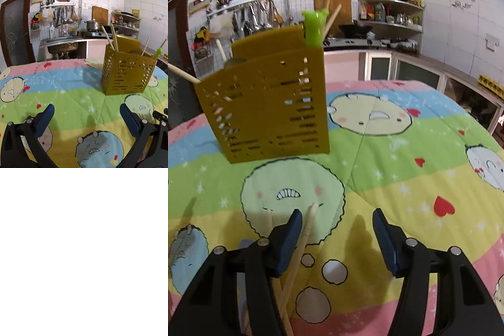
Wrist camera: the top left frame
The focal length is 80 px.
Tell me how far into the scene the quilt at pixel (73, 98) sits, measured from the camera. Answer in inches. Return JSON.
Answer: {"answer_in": 8.4}
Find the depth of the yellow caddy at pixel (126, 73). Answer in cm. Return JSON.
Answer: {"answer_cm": 18.0}
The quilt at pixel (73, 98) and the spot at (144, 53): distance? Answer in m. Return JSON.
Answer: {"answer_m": 0.276}
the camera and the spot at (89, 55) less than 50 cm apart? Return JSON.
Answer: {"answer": false}
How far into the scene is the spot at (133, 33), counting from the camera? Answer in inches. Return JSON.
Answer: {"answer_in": 57.0}
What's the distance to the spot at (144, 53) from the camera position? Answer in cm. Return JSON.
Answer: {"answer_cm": 20.3}
